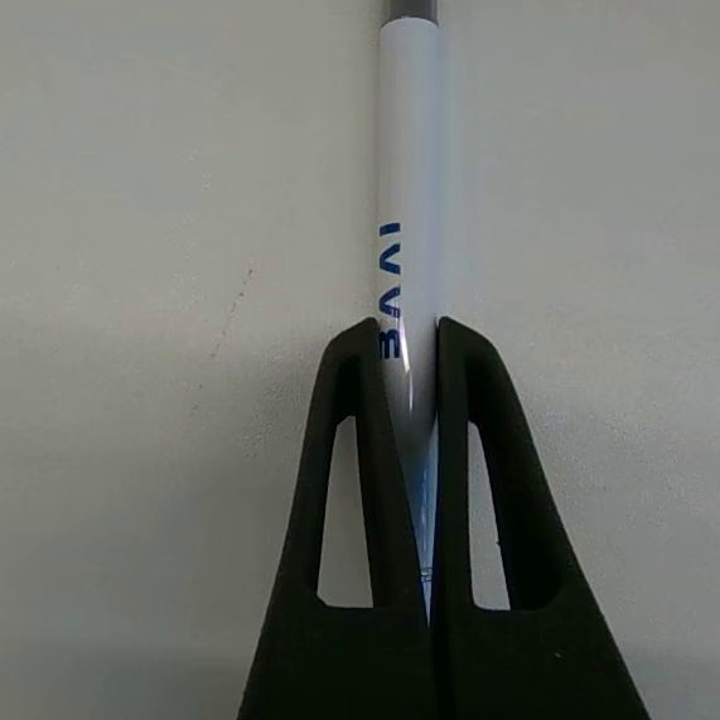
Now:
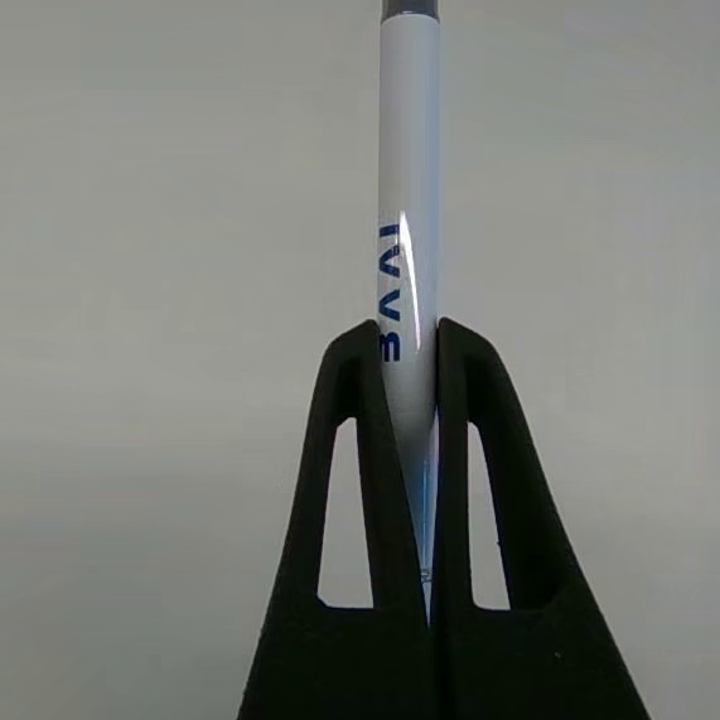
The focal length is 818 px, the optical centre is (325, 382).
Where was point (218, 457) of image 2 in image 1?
[250, 416]
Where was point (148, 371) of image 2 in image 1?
[144, 281]
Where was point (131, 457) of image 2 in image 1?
[117, 410]
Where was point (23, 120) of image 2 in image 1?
out of view
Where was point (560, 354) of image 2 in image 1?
out of view
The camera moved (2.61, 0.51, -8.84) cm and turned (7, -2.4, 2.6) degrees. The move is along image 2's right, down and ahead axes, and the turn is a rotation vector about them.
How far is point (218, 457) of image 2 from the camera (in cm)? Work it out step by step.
In image 1: (250, 416)
Lens distortion: small
Corrected for the turn = (250, 416) rotated by (-7, 2.4, -2.6) degrees = (288, 520)
Parallax in x = 288 - 218 = 70 px
Pixels from centre = 288 - 325 = -37 px
Depth = (focal length * move right - pixels from centre * move ahead) / parallax = (818 * 2.61 - (-37) * (-8.84)) / 70 = (2134.98 - 327.08) / 70 = 1807.9 / 70 = 25.8 cm
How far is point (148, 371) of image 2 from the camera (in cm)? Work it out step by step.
In image 1: (144, 281)
Lens distortion: small
Corrected for the turn = (144, 281) rotated by (-7, 2.4, -2.6) degrees = (179, 389)
Parallax in x = 179 - 148 = 31 px
Pixels from centre = 179 - 325 = -146 px
Depth = (focal length * move right - pixels from centre * move ahead) / parallax = (818 * 2.61 - (-146) * (-8.84)) / 31 = (2134.98 - 1290.64) / 31 = 844.34 / 31 = 27.2 cm
